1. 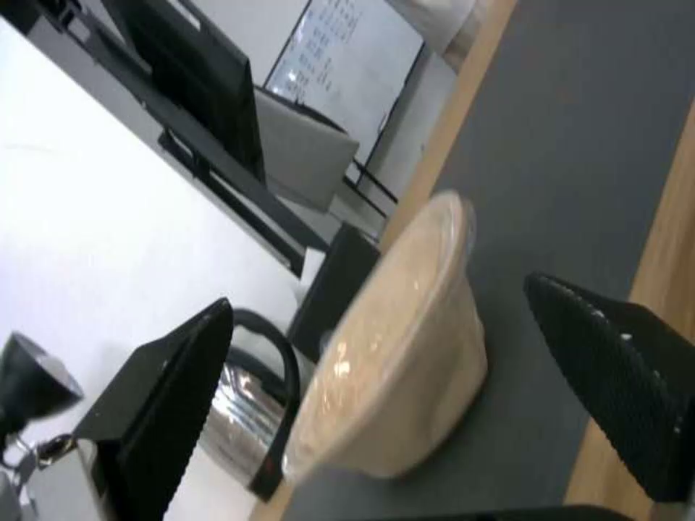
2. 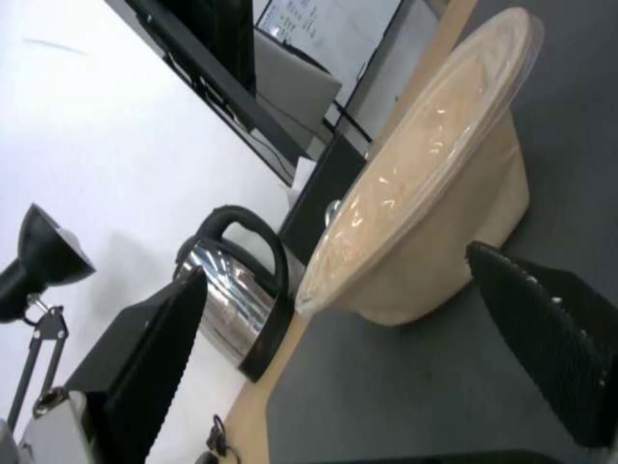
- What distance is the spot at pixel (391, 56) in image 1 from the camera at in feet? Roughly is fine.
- 10 ft.
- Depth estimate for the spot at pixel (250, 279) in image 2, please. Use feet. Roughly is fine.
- 2 ft.
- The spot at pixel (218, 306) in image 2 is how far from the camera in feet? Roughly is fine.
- 2 ft.
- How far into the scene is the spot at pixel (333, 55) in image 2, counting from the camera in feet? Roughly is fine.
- 10 ft.
